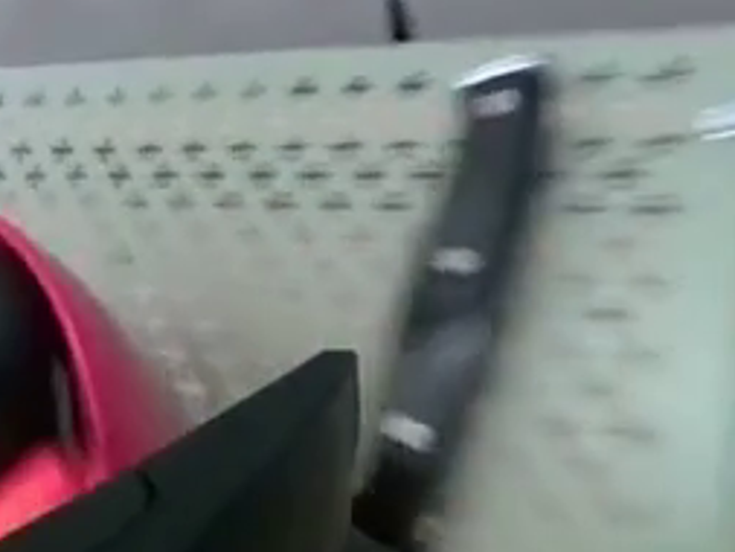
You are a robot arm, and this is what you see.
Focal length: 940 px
[INFO] distance from camera to the spot at (271, 425): 8.6 centimeters
[INFO] 3D dist the spot at (97, 245) to the spot at (591, 135): 13.9 centimeters
[INFO] lens-to-spot at (97, 245) distance: 26.8 centimeters
[INFO] farther of the spot at (152, 390) and the spot at (306, 294): the spot at (306, 294)
[INFO] camera-nearest of the spot at (239, 196) and the spot at (591, 135): the spot at (591, 135)
[INFO] the spot at (727, 326) depth: 17.8 centimeters
[INFO] true distance the spot at (271, 425) to the spot at (152, 390): 8.6 centimeters
